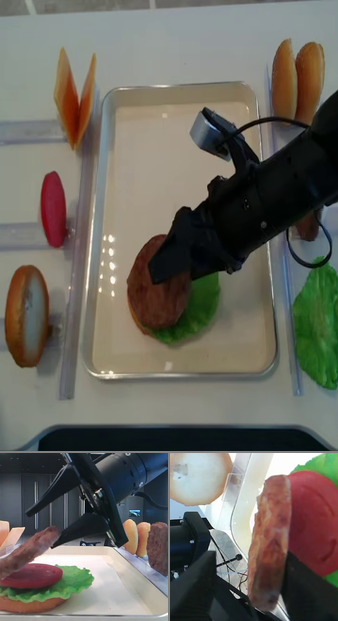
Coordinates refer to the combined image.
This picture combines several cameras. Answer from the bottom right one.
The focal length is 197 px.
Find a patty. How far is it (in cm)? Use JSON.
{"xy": [268, 541], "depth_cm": 10.4}
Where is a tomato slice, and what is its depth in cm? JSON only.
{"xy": [320, 522], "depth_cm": 14.2}
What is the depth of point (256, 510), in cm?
25.0
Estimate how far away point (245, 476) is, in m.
0.23
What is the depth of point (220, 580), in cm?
46.7
